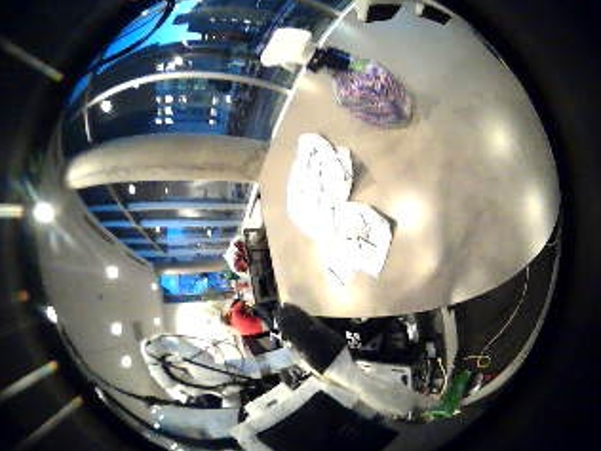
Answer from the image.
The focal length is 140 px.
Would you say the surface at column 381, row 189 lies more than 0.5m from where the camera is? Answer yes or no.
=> no
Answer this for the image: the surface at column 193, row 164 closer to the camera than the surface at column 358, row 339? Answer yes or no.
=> no
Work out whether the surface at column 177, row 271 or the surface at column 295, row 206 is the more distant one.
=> the surface at column 177, row 271
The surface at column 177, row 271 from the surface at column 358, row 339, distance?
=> about 6.94m
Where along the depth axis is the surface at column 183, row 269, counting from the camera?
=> about 4.76m
